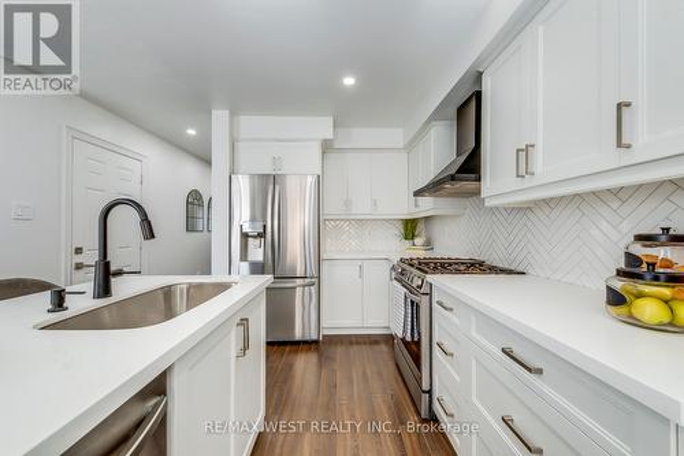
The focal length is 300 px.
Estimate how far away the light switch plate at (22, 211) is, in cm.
235.4
